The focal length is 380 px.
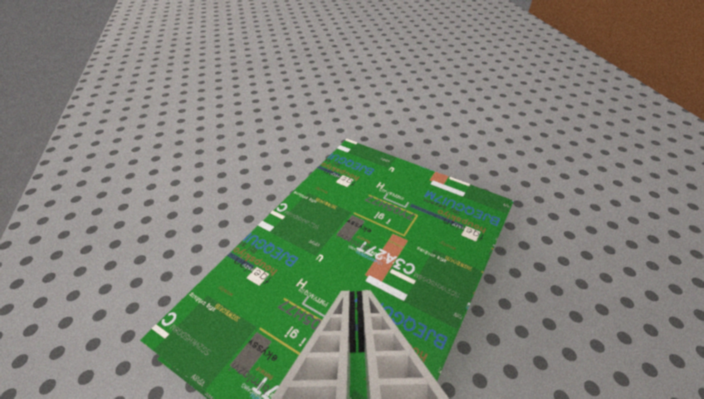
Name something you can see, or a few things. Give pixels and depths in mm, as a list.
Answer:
- book (328, 252): 200 mm

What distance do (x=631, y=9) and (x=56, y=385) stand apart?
0.752m

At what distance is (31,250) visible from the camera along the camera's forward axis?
227 mm

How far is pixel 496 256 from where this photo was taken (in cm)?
22.5

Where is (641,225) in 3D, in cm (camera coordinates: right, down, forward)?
(18.6, 1.7, 24.3)

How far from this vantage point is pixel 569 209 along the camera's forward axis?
0.252 metres

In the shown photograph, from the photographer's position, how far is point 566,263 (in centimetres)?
22.2

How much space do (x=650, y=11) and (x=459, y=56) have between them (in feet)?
1.092

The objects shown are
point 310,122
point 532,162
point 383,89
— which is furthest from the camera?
point 383,89

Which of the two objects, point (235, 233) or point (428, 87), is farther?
point (428, 87)

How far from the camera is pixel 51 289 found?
209 millimetres

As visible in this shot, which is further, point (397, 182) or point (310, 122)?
point (310, 122)

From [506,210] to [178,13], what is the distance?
1.614 feet

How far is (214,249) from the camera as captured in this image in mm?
228

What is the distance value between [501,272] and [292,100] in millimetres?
234

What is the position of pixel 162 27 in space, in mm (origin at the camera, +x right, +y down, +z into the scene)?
(-235, -213, 467)

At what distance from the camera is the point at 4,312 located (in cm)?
19.9

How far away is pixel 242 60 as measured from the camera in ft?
1.327
